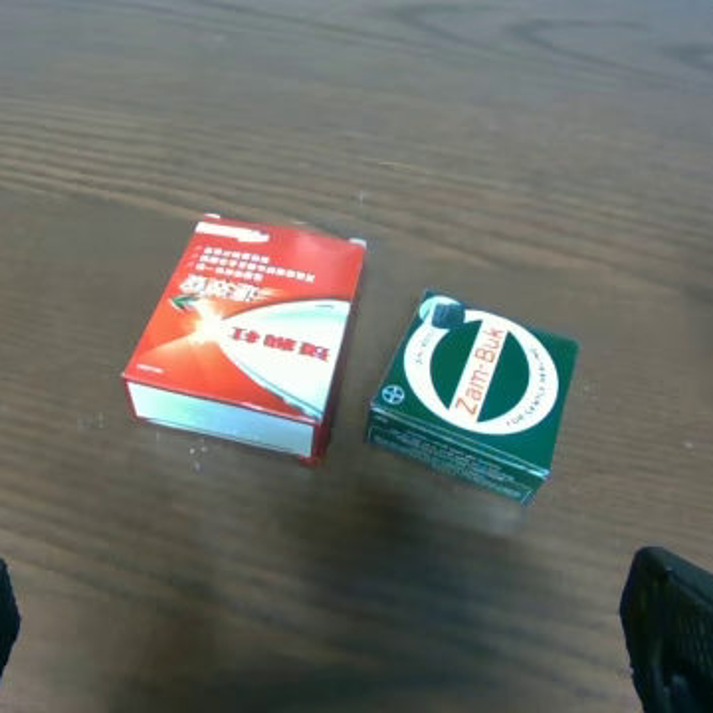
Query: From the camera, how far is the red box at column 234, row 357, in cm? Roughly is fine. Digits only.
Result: 23
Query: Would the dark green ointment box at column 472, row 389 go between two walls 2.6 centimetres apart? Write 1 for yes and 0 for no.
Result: 0
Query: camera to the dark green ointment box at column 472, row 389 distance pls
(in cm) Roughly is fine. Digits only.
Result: 23
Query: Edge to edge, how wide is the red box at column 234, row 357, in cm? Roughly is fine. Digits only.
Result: 7
